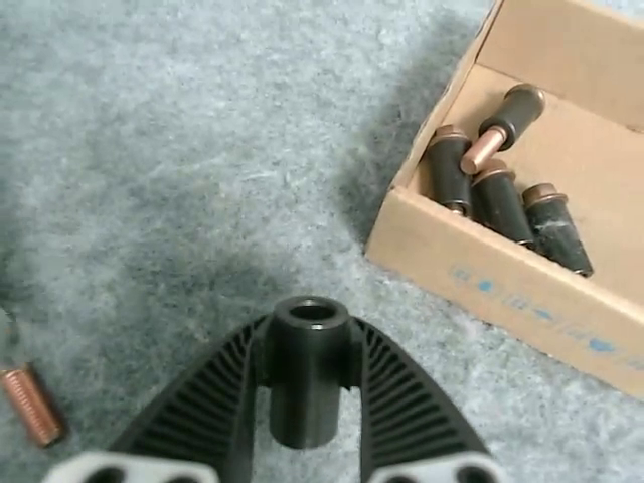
more distant: the point at [289, 169] or the box located at [503, 287]: The point at [289, 169].
distance the box located at [503, 287] to the point at [77, 377]: 15.0 cm.
depth of the point at [412, 237]: 16.0 cm.
